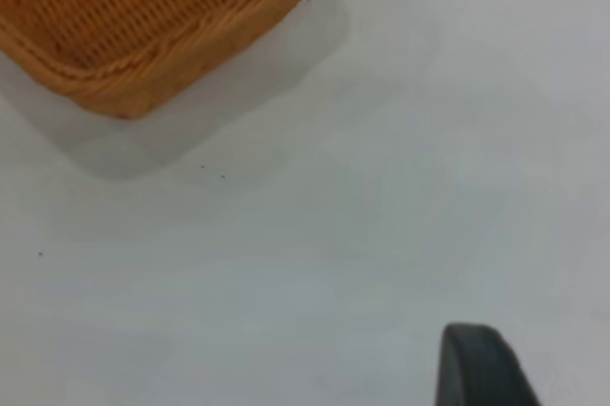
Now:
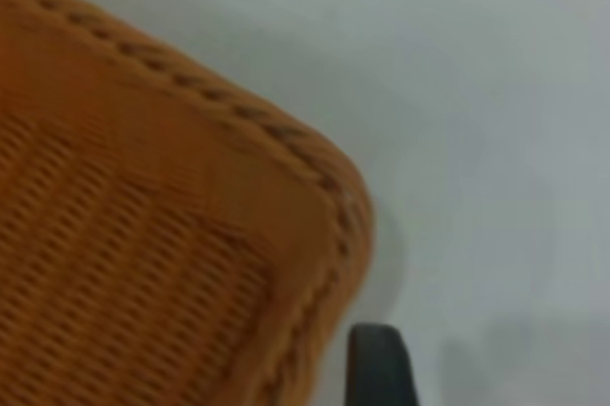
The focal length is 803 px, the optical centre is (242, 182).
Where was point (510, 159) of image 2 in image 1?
[435, 6]
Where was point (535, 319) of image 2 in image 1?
[418, 87]
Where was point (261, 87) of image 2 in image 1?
out of view
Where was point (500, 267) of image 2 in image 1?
[408, 57]
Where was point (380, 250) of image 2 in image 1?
[341, 28]
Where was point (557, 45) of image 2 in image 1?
out of view
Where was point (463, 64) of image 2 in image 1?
out of view
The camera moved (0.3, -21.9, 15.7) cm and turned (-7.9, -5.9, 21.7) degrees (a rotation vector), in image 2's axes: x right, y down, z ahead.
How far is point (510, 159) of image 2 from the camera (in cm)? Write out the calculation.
Same point in image 1: (435, 6)
Lens distortion: small
Corrected for the turn = (435, 6) rotated by (7.9, 5.9, -21.7) degrees = (427, -199)
Disparity in y = -199 - 159 = -358 px
Pixels from centre = -199 - 182 = -381 px
Depth = (focal length × move down - pixels from centre × move ahead) / disparity = (803 × (-21.9) - (-381) × 15.7) / (-358) = (-17585.7 - (-5981.7)) / (-358) = -11604 / (-358) = 32.4 cm
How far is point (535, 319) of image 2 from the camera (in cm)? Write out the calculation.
Same point in image 1: (418, 87)
Lens distortion: small
Corrected for the turn = (418, 87) rotated by (7.9, 5.9, -21.7) degrees = (440, -108)
Disparity in y = -108 - 319 = -427 px
Pixels from centre = -108 - 182 = -290 px
Depth = (focal length × move down - pixels from centre × move ahead) / disparity = (803 × (-21.9) - (-290) × 15.7) / (-427) = (-17585.7 - (-4553)) / (-427) = -13032.7 / (-427) = 30.5 cm
